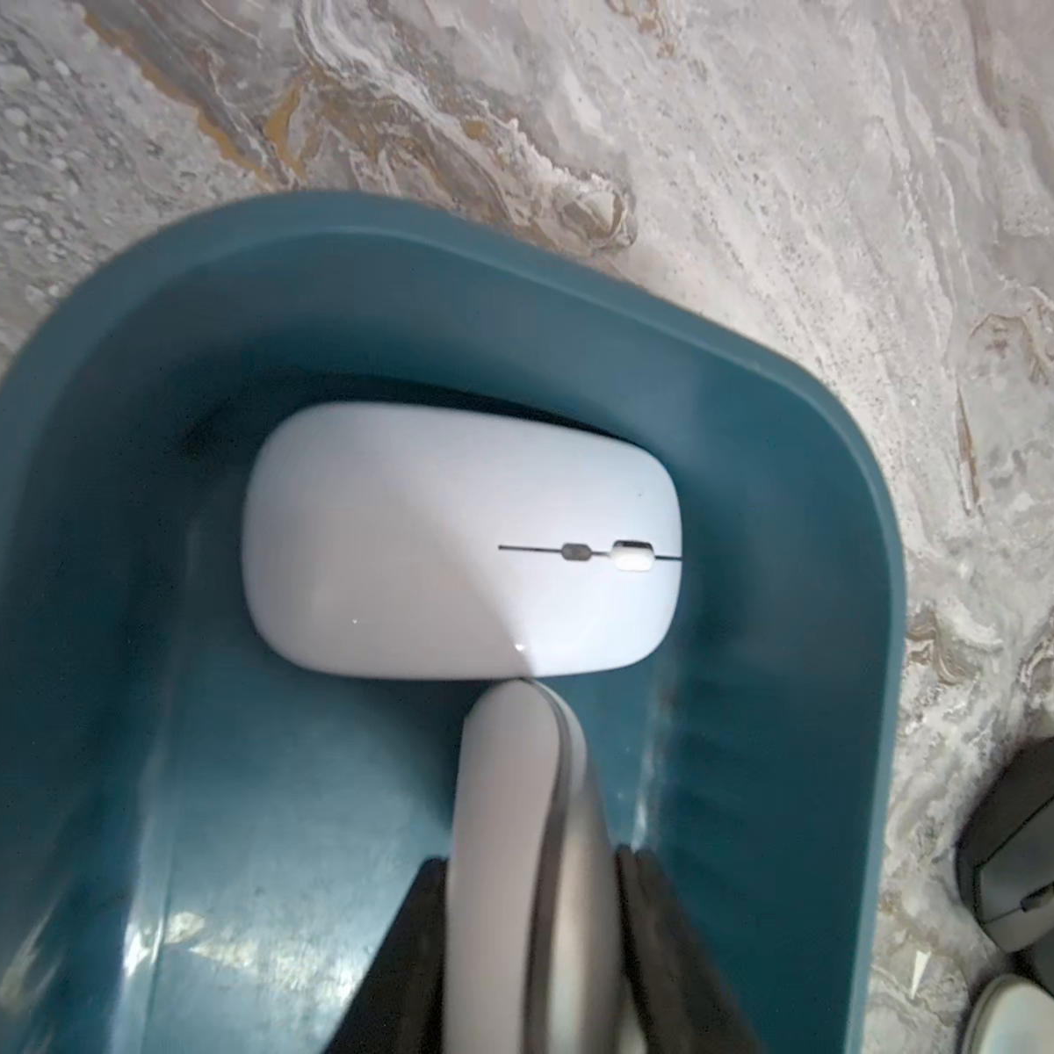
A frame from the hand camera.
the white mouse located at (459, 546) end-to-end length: 104 mm
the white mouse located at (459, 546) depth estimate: 131 mm
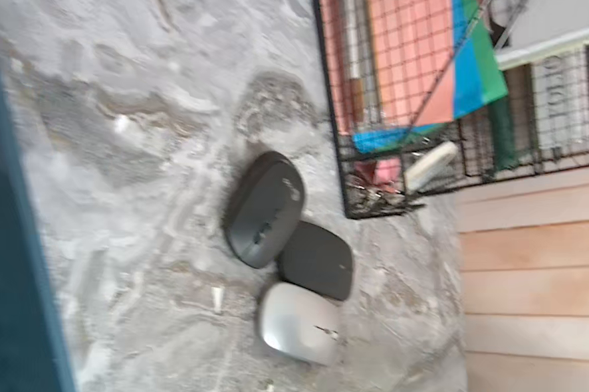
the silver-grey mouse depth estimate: 377 mm
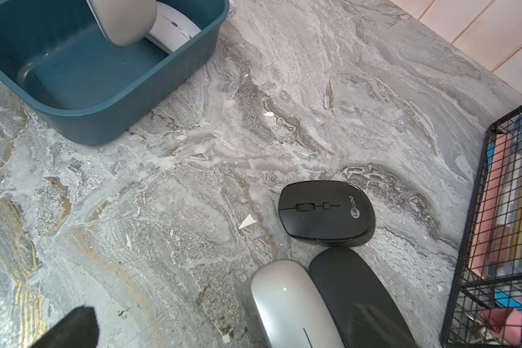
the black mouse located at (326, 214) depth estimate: 261 mm
